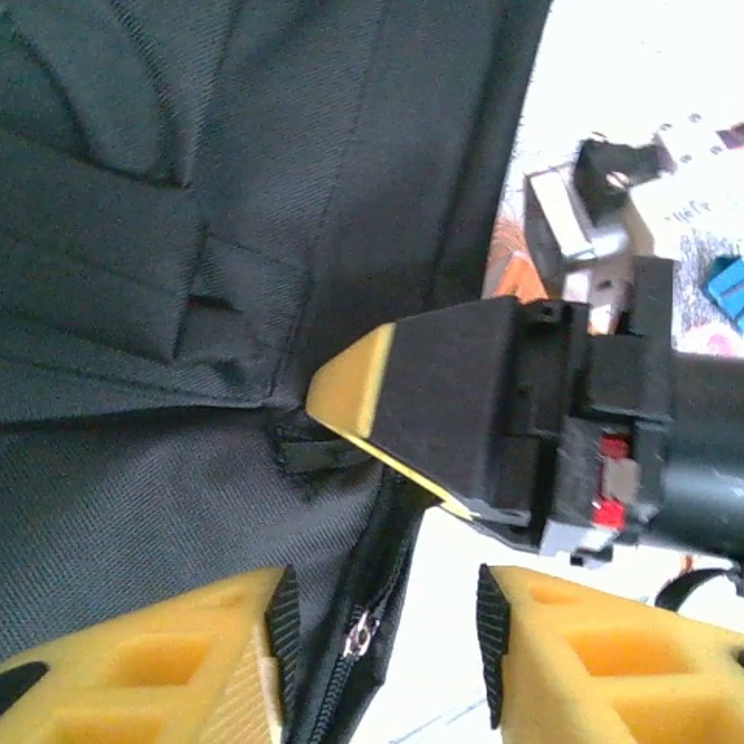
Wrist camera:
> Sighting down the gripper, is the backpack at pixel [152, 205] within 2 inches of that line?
Nope.
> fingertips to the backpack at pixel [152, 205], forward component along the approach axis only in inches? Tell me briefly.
Still 4.1 inches.
